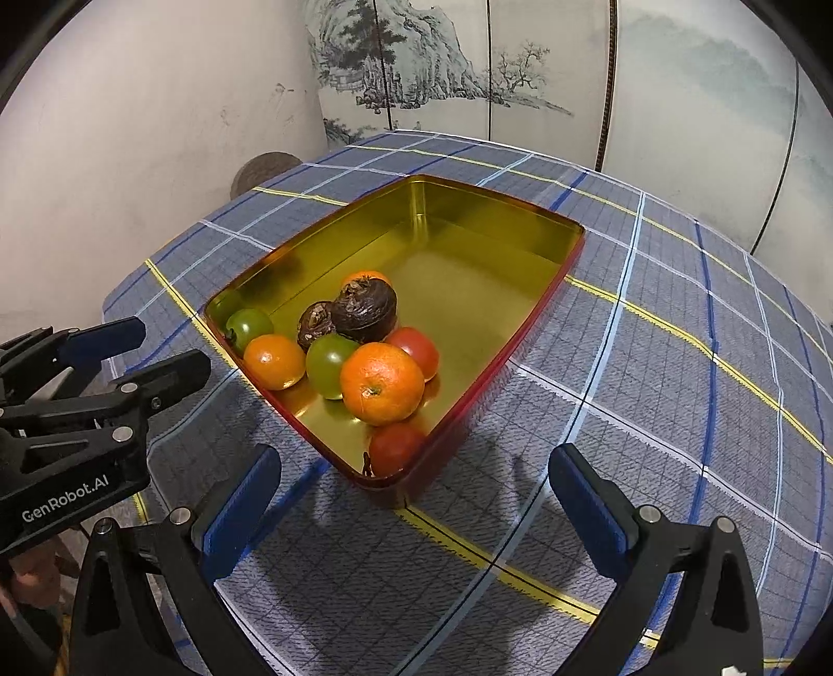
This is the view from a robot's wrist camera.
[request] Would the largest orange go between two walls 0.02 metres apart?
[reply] no
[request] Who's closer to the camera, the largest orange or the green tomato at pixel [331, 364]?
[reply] Pretty sure it's the largest orange.
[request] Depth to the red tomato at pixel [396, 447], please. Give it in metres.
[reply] Depth: 0.139 metres.
